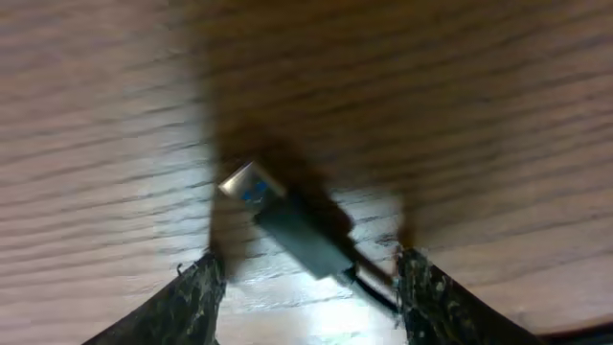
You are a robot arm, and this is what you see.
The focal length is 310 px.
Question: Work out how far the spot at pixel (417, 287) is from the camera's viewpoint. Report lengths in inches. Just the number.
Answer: 3.5

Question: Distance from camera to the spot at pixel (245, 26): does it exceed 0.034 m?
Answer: Yes.

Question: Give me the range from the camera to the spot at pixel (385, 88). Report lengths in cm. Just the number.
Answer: 7.4

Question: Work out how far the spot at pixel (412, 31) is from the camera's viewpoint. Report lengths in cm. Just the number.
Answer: 6.8

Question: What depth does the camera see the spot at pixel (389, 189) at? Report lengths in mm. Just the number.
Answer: 86

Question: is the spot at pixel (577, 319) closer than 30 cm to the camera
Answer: Yes.

